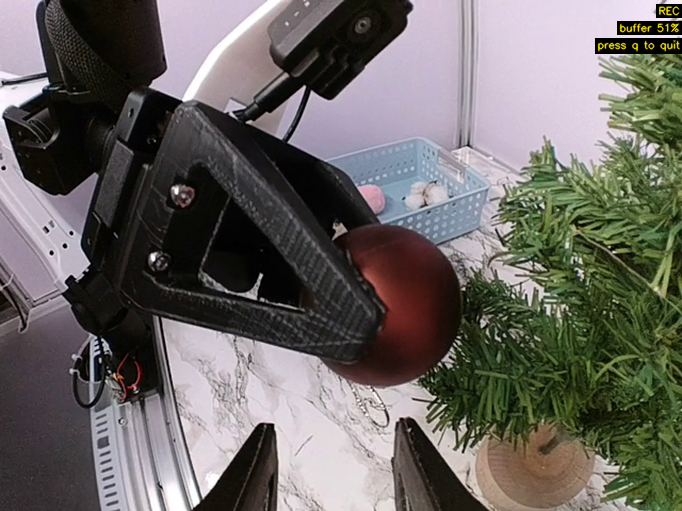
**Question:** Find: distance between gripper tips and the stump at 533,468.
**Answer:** about 0.26 m

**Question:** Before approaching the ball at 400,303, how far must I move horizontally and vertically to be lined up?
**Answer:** right: 0.02 m and up: 0.04 m

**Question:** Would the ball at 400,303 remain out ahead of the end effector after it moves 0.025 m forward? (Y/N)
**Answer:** N

